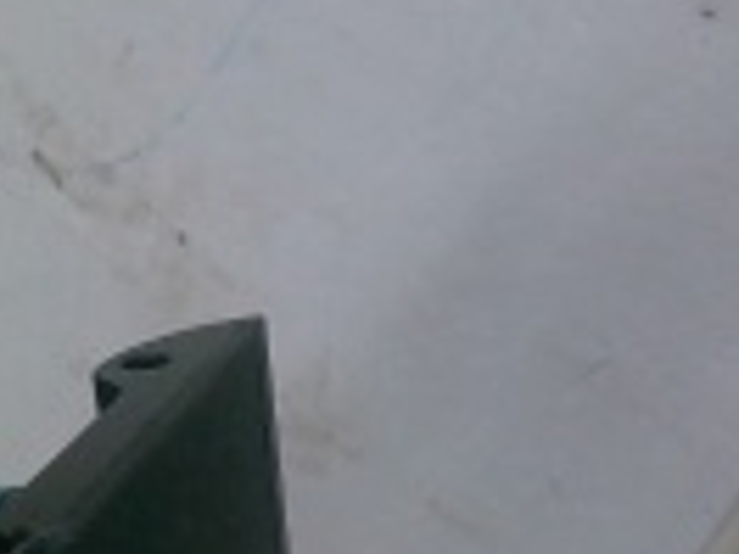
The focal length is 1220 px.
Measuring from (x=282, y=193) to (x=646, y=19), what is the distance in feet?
0.240

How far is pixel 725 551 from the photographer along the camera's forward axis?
186 mm

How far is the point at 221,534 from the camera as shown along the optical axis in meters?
0.101

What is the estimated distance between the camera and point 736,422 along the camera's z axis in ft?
0.630

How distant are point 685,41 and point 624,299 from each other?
0.046m

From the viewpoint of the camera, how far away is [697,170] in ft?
0.667

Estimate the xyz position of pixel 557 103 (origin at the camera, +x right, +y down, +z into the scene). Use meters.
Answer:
(0.033, -0.031, 0.216)

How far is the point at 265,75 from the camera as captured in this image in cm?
23.9

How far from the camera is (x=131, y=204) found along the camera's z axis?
24.4 centimetres

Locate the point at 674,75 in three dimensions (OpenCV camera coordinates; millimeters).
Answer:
(53, -35, 209)

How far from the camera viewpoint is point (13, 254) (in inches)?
9.93

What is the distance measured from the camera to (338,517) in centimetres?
21.5

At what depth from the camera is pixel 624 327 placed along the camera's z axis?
0.203 m

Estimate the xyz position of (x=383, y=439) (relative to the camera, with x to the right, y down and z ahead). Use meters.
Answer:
(0.003, 0.028, 0.215)

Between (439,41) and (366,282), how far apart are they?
0.046 m

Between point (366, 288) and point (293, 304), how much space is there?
0.014 m
